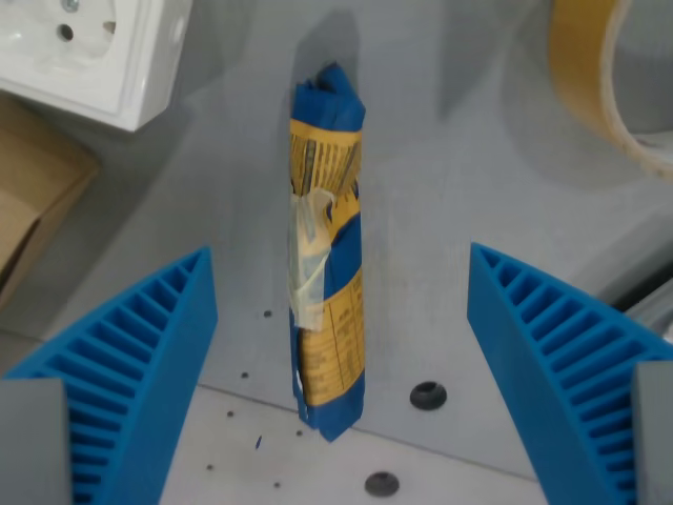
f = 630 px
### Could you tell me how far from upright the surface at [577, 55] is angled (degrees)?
1°

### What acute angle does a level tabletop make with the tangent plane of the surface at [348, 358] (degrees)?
53°

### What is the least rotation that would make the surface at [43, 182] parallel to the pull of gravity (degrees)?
2°

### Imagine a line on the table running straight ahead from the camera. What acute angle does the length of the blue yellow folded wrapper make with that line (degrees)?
0°

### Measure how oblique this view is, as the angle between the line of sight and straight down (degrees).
25°

